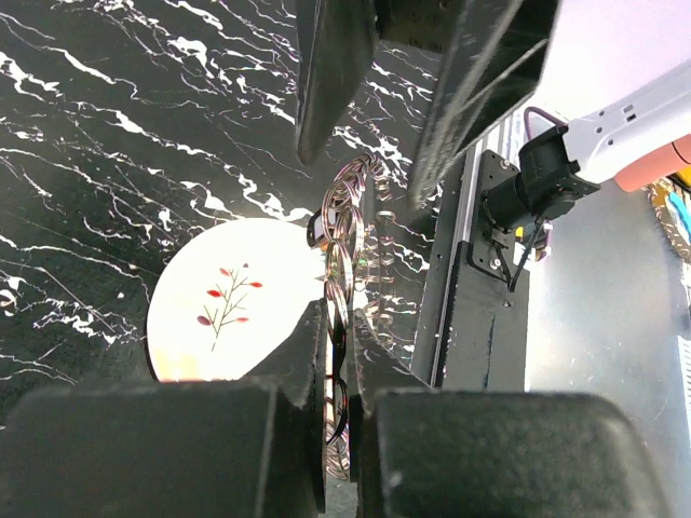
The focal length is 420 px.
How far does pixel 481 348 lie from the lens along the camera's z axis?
50.4cm

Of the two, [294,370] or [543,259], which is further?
[543,259]

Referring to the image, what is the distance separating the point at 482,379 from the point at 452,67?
422mm

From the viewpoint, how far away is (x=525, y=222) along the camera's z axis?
554 mm

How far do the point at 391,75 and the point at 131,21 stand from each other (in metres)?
0.33

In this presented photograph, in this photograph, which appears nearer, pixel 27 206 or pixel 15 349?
pixel 15 349

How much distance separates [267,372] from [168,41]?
0.48 m

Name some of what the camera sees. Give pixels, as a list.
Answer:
- ring (346,216)

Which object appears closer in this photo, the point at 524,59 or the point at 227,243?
the point at 524,59

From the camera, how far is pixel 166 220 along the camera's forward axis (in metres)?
0.39

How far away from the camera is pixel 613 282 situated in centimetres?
67.4

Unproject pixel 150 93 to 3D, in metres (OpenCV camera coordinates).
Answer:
(-0.198, -0.171, 0.421)

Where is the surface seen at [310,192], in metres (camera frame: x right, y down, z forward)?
(-0.041, -0.078, 0.469)

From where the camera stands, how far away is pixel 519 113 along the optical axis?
701mm

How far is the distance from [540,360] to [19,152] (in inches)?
23.76

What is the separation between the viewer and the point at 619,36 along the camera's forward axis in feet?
2.13

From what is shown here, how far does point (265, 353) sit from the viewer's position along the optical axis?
0.311 ft

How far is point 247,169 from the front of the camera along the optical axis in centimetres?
44.3
